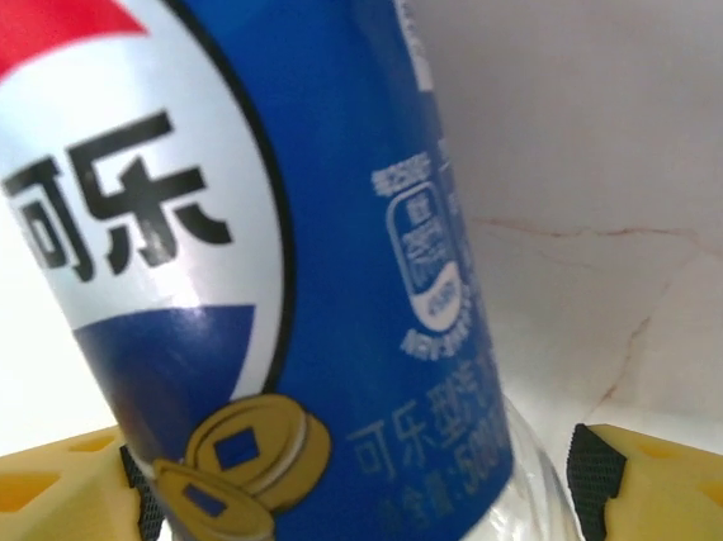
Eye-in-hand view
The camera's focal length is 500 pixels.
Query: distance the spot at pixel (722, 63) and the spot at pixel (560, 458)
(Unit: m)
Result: ~0.082 metres
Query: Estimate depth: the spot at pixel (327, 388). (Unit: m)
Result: ~0.049 metres
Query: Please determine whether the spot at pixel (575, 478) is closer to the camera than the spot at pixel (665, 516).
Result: no
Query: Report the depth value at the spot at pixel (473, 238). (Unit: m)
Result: ~0.096 metres
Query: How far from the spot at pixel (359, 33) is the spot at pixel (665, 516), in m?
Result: ~0.070 metres
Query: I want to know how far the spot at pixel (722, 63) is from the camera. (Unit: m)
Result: ~0.080 metres
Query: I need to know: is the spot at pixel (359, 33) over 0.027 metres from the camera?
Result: yes
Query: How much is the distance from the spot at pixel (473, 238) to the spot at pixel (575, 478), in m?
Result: ~0.049 metres
